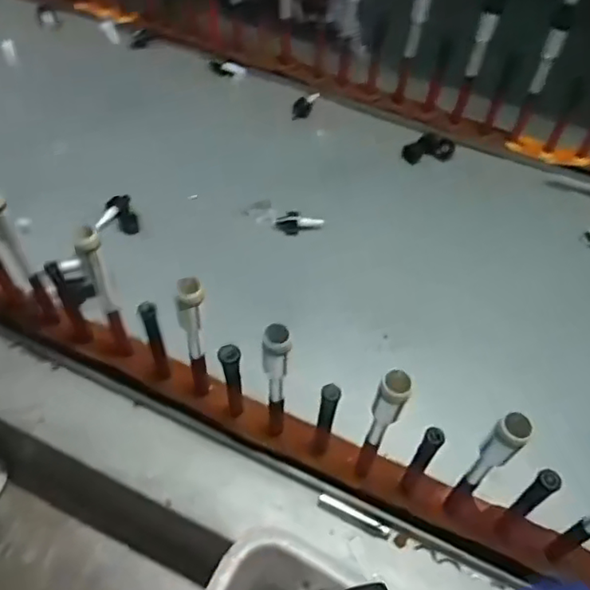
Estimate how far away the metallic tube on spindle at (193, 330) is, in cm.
60.0
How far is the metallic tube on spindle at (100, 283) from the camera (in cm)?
63.0
